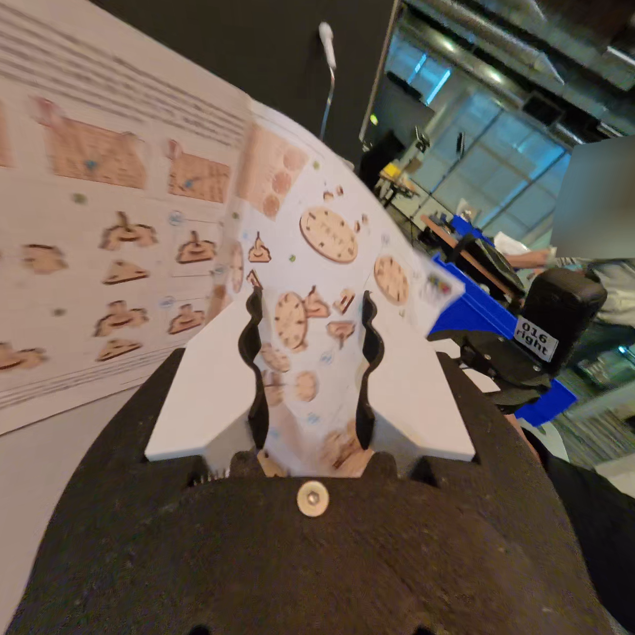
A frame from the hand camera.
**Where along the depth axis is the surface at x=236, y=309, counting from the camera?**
Approx. 0.112 metres

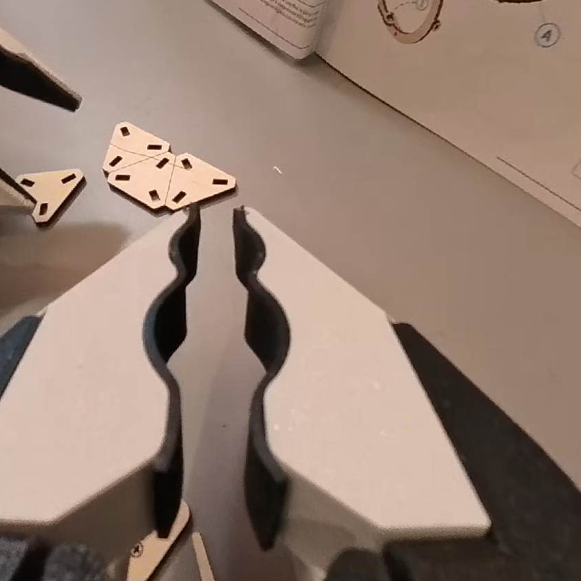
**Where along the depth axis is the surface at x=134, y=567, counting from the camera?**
Approx. 0.149 metres

